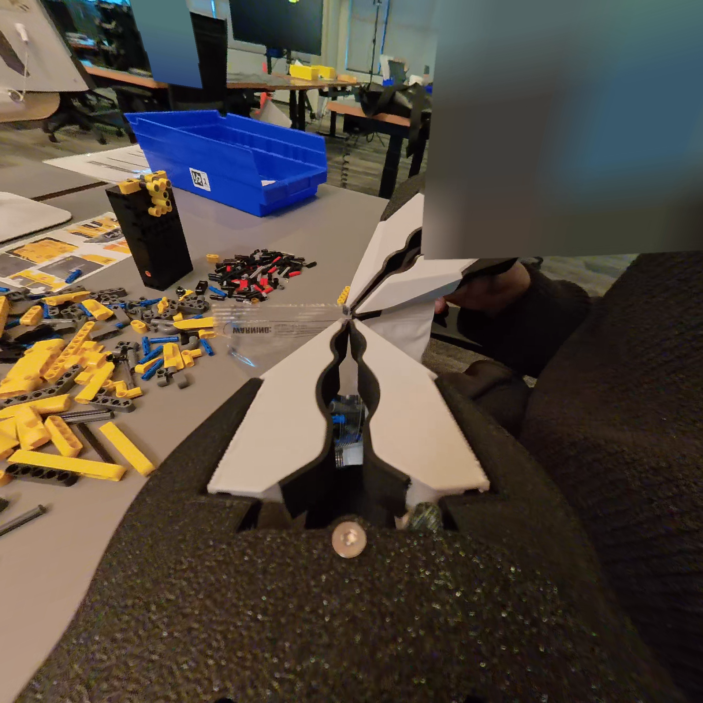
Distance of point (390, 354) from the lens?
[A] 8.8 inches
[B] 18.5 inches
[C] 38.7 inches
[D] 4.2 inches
D
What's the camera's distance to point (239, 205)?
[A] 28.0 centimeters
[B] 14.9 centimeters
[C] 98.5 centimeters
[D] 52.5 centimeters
D
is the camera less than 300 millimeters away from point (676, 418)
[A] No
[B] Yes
B
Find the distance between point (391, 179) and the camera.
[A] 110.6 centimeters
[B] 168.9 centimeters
B
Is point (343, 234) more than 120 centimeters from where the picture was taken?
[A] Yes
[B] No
B
